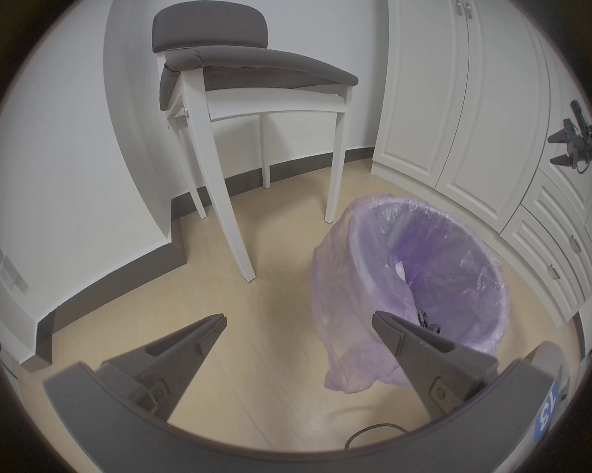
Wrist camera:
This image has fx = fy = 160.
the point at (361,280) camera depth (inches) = 5
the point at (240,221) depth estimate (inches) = 22
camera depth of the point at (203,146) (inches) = 7
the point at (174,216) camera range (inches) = 20
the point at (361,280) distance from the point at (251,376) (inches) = 11
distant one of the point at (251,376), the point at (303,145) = point at (303,145)
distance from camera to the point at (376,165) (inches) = 34
